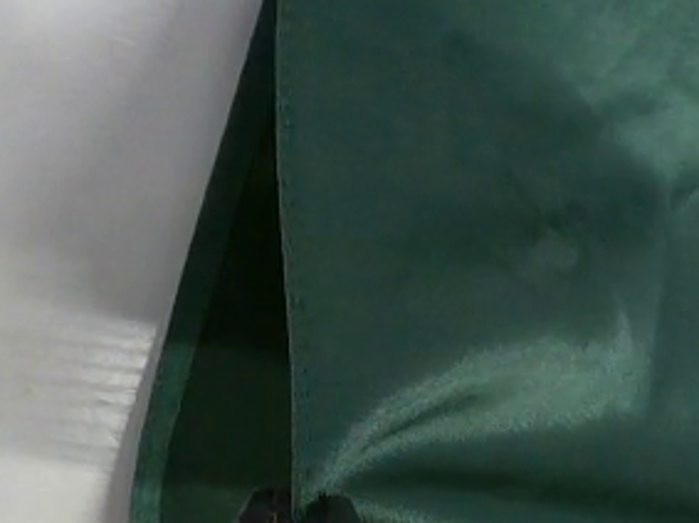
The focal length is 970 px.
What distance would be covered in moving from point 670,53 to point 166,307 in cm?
13.0

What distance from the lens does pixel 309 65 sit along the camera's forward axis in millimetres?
204

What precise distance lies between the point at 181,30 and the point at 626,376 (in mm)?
137

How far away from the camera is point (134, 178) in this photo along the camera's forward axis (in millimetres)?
196

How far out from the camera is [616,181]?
0.234 metres

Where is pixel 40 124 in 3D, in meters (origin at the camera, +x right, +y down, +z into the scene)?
(-0.058, -0.025, 0.187)

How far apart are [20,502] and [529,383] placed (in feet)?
0.397

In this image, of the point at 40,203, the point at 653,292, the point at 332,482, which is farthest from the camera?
the point at 653,292

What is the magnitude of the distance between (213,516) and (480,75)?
0.115 m

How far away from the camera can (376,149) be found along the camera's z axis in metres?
0.212

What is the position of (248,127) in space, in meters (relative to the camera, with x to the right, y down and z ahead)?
(-0.021, -0.027, 0.202)

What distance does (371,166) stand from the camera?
0.696 feet

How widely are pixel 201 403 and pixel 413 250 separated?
0.191 feet

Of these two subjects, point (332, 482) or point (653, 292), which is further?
point (653, 292)

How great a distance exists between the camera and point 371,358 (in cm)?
21.6

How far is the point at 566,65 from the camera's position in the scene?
22.3cm

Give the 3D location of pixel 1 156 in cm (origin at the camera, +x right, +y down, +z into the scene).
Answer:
(-6.5, -1.9, 18.5)

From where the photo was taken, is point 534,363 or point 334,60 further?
point 534,363

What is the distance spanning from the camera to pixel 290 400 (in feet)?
0.722

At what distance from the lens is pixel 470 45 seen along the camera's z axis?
0.704ft

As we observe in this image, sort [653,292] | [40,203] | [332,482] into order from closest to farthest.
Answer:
[40,203] < [332,482] < [653,292]

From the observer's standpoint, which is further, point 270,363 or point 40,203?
point 270,363

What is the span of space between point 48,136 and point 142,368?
0.052 meters
